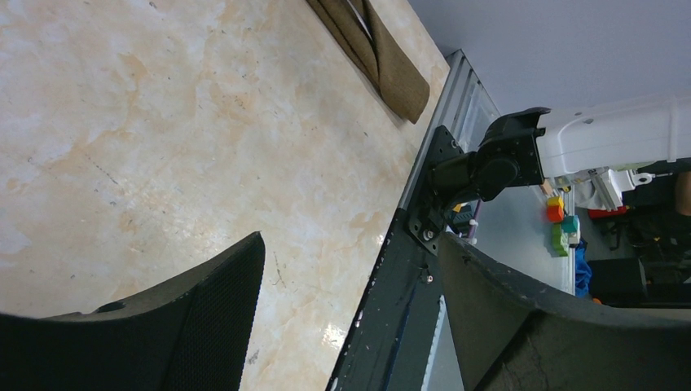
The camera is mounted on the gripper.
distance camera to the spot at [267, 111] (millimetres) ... 323
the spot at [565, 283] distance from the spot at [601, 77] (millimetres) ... 436
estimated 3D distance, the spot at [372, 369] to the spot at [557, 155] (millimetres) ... 284
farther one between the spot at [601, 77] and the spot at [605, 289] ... spot at [605, 289]
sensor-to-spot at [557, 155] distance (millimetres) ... 357
